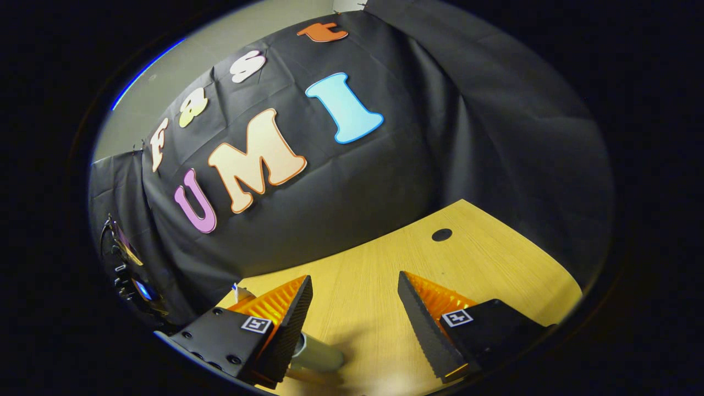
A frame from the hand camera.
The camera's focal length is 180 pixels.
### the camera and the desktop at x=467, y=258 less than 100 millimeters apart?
no

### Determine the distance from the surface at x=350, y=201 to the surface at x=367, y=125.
269 millimeters

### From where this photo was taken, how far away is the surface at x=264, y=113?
506 millimeters

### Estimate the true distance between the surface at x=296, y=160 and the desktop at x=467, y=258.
551 millimeters

